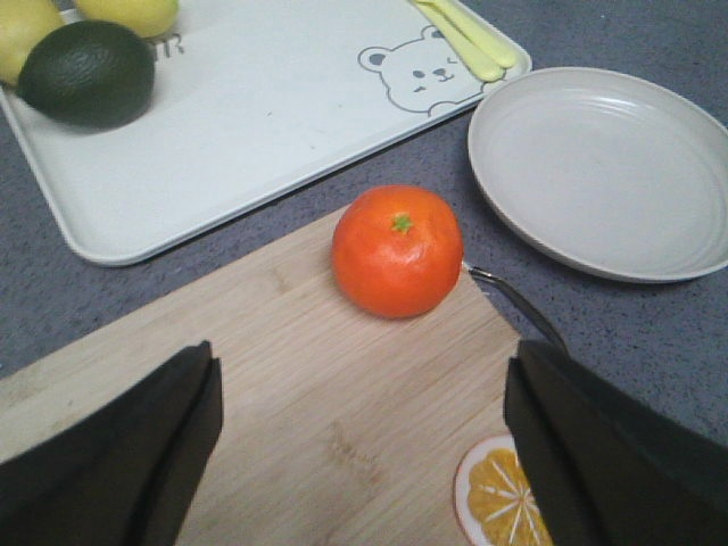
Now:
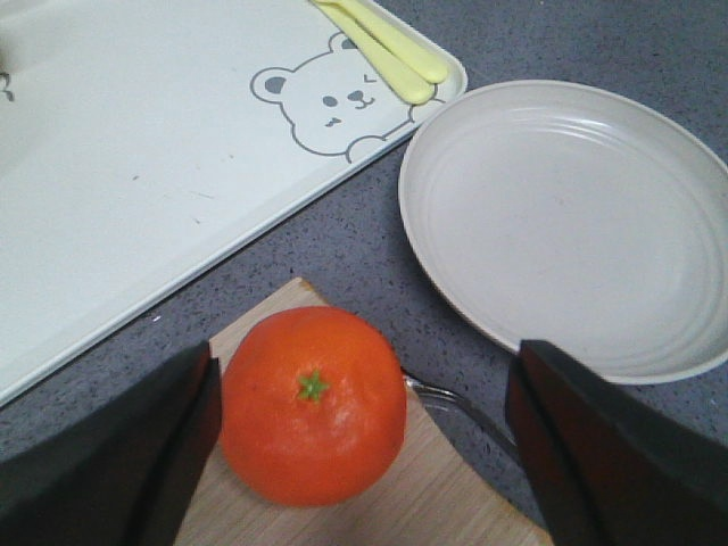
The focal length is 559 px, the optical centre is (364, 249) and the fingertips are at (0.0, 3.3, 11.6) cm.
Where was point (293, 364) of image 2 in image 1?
[389, 210]
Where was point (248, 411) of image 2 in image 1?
[358, 234]
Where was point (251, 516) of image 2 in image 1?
[348, 324]
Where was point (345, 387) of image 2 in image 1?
[423, 226]
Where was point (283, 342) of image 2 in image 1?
[384, 198]
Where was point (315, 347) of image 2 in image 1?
[405, 202]
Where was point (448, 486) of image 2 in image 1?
[486, 327]
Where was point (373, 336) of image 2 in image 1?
[444, 205]
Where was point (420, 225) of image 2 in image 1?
[483, 164]
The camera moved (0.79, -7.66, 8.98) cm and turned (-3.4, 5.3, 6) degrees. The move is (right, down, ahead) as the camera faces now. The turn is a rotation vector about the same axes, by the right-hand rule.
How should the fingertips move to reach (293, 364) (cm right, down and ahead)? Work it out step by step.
In image 1: (389, 210)
Lens distortion: small
Without the rotation = (389, 210) rotated by (3.4, -5.3, -6) degrees = (331, 177)
Disparity in y = 177 - 364 = -187 px
Pixels from centre = 177 - 249 = -72 px
Depth = (focal length * move down - pixels from centre * move ahead) / disparity = (559 * (-7.66) - (-72) * 8.98) / (-187) = (-4281.94 - (-646.56)) / (-187) = -3635.38 / (-187) = 19.4 cm
Right of the camera = (x - centre x) * depth / focal length = (293 - 364) * 19.4 / 559 = -2.5 cm
Down from the camera = (y - centre y) * depth / focal length = (364 - 249) * 19.4 / 559 = 4.0 cm
Offset = (right, down, depth) - fingertips = (-2.5, 4.0, 19.4) - (0.0, 3.3, 11.6) = (-2.5, 0.7, 7.8) cm
Between the fingers? no
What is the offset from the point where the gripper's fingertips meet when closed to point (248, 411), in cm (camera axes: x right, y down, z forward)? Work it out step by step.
In image 1: (358, 234)
Lens distortion: small
Without the rotation = (358, 234) rotated by (3.4, -5.3, -6) degrees = (303, 204)
Disparity in y = 204 - 411 = -207 px
Pixels from centre = 204 - 249 = -45 px
Depth = (focal length * move down - pixels from centre * move ahead) / disparity = (559 * (-7.66) - (-45) * 8.98) / (-207) = (-4281.94 - (-404.1)) / (-207) = -3877.84 / (-207) = 18.7 cm
Right of the camera = (x - centre x) * depth / focal length = (248 - 364) * 18.7 / 559 = -3.9 cm
Down from the camera = (y - centre y) * depth / focal length = (411 - 249) * 18.7 / 559 = 5.4 cm
Offset = (right, down, depth) - fingertips = (-3.9, 5.4, 18.7) - (0.0, 3.3, 11.6) = (-3.9, 2.1, 7.1) cm
Between the fingers? no
